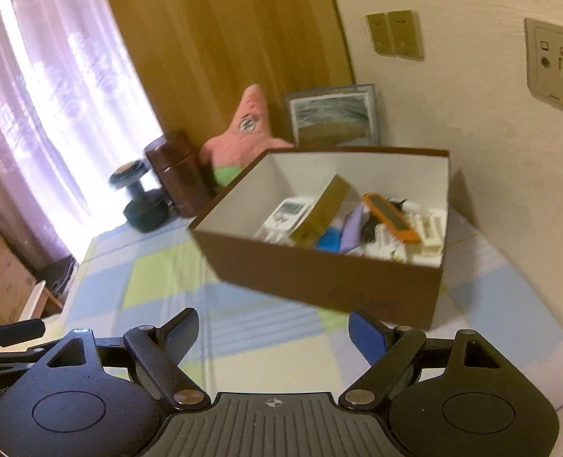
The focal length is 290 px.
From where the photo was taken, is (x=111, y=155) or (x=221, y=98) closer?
(x=221, y=98)

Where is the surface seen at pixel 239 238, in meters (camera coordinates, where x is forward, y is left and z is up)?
(0.356, 0.051, -0.012)

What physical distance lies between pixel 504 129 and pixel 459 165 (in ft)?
0.437

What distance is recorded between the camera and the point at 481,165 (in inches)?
13.85

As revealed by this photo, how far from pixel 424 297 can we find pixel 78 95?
1728mm

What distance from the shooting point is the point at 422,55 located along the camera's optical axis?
0.375 m

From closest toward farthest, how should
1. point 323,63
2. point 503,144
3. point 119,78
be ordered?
point 503,144 < point 323,63 < point 119,78

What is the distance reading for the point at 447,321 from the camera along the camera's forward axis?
12.15 inches

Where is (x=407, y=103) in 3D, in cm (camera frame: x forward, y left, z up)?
(49.3, -24.7, 24.5)

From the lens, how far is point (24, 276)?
1250 mm

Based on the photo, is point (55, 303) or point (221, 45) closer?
point (221, 45)

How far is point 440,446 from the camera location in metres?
0.037

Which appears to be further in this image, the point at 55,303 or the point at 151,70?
the point at 55,303

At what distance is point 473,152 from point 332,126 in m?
0.350

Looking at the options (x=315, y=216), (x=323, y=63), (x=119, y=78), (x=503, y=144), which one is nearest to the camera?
(x=503, y=144)

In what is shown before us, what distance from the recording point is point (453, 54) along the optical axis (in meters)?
0.308

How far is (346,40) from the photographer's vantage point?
0.609 meters

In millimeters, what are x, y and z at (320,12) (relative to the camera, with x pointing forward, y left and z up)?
(557, -97, 522)

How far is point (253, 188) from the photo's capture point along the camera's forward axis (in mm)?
534

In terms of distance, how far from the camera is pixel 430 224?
41.0 centimetres

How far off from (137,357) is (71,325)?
60.1 cm

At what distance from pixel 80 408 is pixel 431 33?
0.520 meters

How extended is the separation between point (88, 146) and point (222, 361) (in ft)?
5.125
